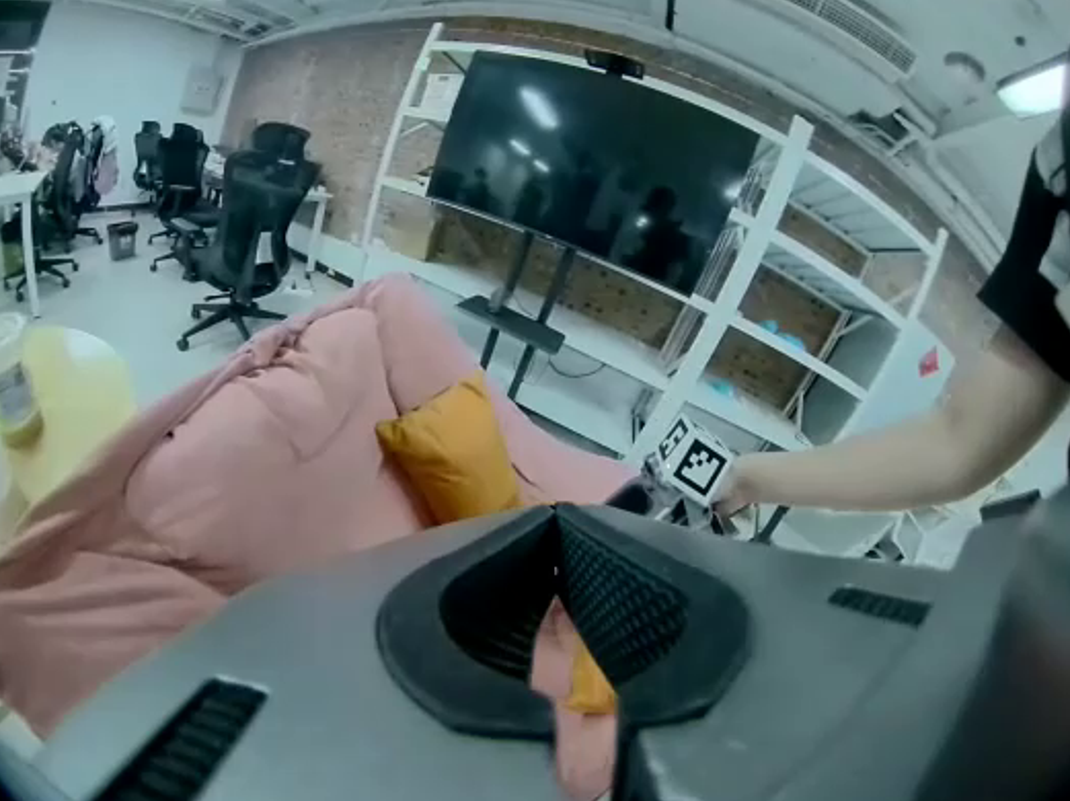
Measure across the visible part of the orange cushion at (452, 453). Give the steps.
Physical size ≈ 15.3 cm
Endpoints: (402, 470), (502, 437)
Size in pixels = sqrt((502 - 402)^2 + (470 - 437)^2) = 105 px
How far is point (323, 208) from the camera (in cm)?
226.4
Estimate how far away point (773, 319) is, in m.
1.810
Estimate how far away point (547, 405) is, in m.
1.715
